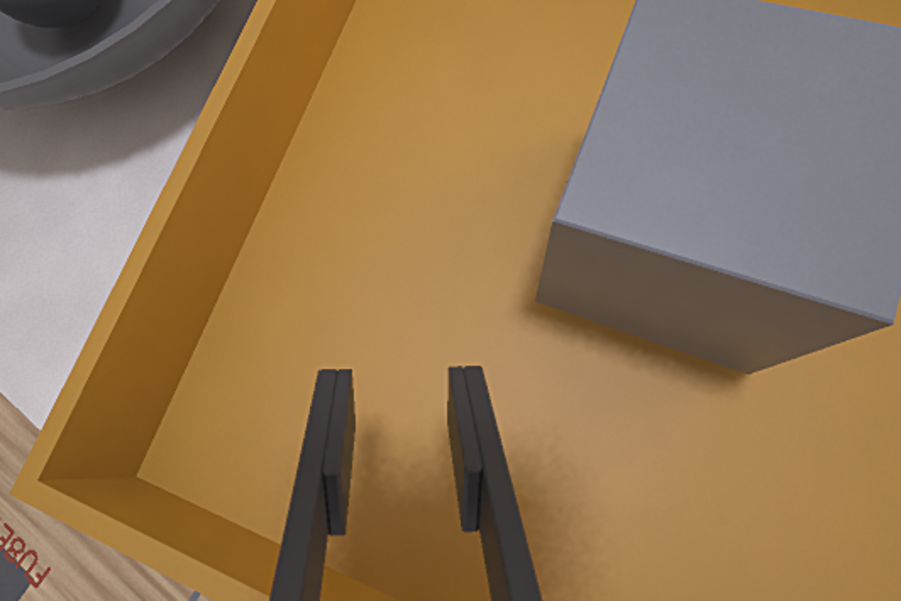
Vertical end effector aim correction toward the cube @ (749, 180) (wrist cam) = up
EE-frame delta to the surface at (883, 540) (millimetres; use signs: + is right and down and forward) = (109, 46, 5)
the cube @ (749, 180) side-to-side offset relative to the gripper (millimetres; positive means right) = 61
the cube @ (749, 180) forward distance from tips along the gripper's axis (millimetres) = 14
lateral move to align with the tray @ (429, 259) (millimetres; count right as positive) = 9
